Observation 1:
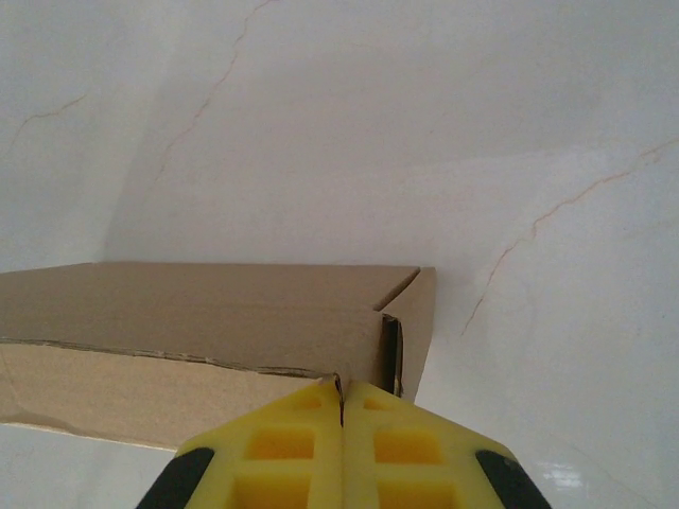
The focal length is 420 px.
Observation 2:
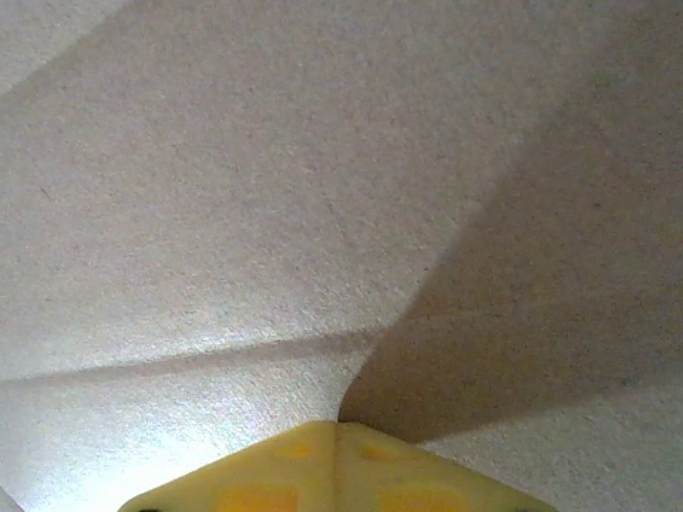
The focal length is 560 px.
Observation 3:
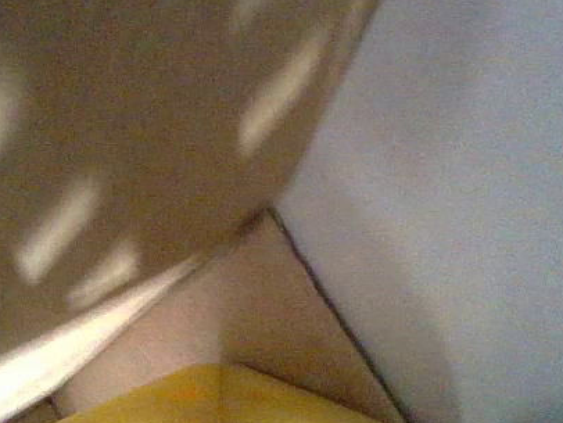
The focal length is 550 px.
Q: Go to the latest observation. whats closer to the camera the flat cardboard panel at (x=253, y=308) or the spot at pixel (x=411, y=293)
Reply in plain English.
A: Looks like the spot at pixel (x=411, y=293).
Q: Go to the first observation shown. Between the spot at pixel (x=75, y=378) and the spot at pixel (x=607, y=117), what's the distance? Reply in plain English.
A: Somewhere around 31.2 cm.
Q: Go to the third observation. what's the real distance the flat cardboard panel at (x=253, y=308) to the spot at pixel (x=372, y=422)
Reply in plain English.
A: Estimated: 2.8 cm.
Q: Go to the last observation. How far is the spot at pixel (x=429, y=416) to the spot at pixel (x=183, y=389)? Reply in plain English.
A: Roughly 3.4 cm.
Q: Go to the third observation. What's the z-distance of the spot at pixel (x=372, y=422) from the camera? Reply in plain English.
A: I'd estimate 7.3 cm.
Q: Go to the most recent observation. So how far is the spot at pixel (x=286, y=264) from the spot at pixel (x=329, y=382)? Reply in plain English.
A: That's roughly 2.0 cm.
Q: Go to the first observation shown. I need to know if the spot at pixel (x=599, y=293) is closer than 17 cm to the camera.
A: No
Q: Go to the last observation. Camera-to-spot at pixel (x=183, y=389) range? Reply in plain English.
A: The spot at pixel (x=183, y=389) sits about 8.1 cm away.
